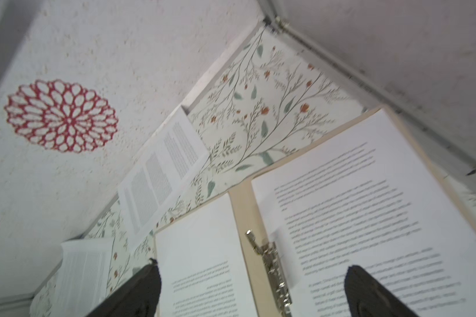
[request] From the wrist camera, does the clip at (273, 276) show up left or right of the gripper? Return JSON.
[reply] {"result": "right"}
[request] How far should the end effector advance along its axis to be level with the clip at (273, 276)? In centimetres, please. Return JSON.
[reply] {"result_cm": 11.8}
